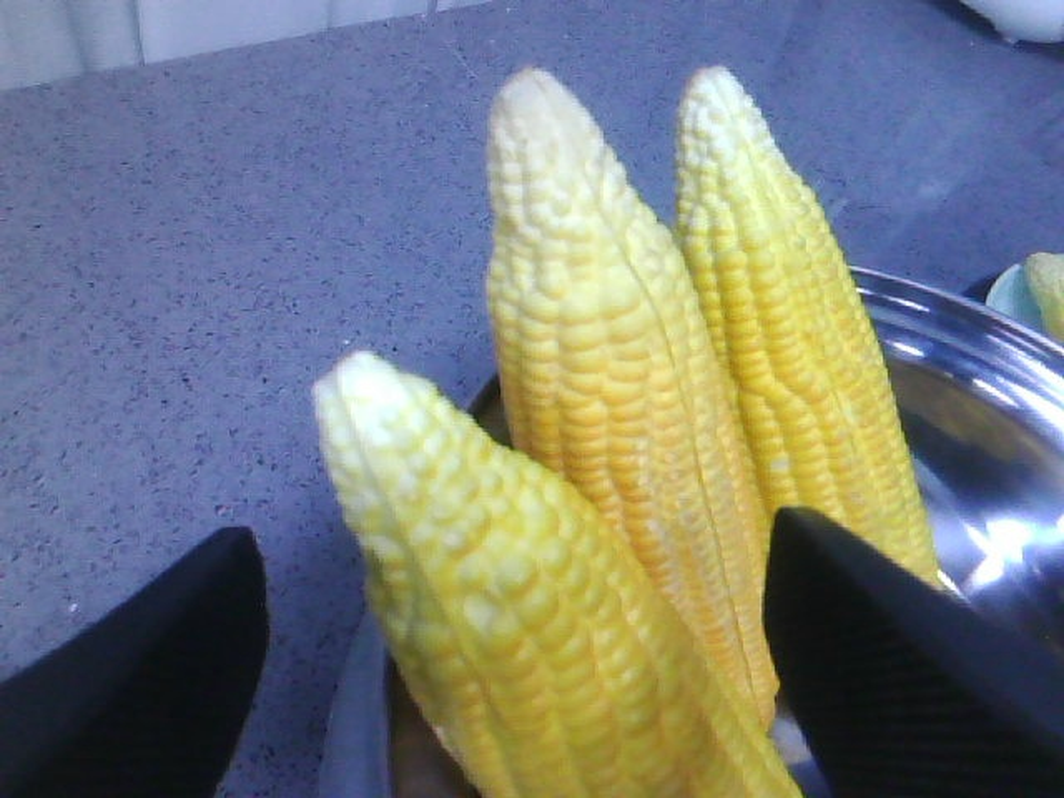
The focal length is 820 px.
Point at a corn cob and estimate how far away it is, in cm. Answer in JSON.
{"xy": [552, 669], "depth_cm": 13.0}
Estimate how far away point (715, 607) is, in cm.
18.8
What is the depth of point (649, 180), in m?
0.478
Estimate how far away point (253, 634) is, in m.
0.114
